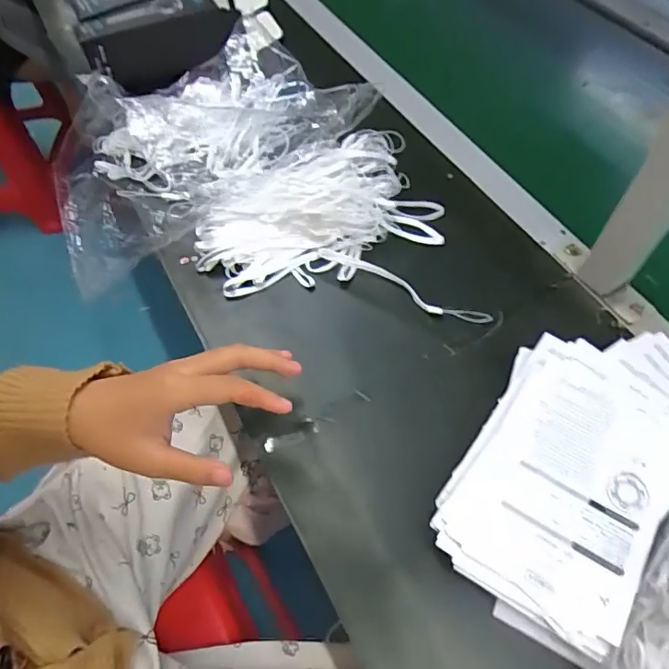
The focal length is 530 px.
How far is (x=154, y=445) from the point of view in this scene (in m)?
0.328

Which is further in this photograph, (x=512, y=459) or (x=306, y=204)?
(x=306, y=204)

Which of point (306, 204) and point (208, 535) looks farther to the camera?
point (208, 535)

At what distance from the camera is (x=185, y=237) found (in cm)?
47.1

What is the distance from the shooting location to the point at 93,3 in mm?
622

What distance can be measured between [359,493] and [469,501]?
0.085 metres

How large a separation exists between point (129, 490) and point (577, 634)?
38.4 centimetres

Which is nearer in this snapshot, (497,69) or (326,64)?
(326,64)

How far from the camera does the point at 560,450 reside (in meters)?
0.341

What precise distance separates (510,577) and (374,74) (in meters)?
0.553

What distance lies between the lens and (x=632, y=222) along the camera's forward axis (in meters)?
0.399

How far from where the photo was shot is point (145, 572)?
1.603 ft

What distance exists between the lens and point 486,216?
498 mm

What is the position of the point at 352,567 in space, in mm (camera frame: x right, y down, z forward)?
(12, 161, 369)

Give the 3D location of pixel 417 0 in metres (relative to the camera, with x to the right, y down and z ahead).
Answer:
(0.142, -0.578, 0.902)

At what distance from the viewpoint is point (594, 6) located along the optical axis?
0.762 metres

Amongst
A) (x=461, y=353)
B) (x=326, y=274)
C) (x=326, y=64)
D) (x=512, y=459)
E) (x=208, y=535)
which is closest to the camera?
(x=512, y=459)

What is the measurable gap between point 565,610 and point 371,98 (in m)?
0.439

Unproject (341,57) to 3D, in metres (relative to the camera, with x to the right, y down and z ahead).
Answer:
(0.009, -0.352, 0.661)

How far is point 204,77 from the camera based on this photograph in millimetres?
573

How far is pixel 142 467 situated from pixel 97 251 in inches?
9.78

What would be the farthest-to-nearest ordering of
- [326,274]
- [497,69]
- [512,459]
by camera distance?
[497,69] → [326,274] → [512,459]

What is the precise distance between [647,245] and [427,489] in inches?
9.89
